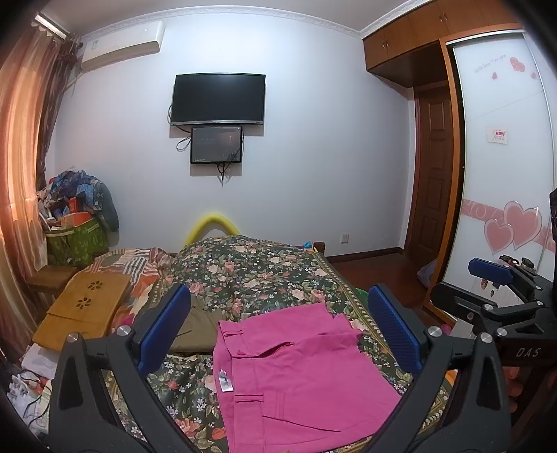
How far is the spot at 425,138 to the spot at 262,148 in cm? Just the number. 176
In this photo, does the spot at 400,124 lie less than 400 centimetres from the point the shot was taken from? yep
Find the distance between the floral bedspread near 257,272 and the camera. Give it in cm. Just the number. 81
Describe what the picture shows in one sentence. A bedroom with a pink garment laid out on a floral bedspread, two dark screens on a pale wall, curtains on the left and a heart-decorated sliding door on the right.
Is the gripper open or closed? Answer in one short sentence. The gripper is open.
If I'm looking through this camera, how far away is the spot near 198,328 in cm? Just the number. 47
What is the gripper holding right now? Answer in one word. Nothing
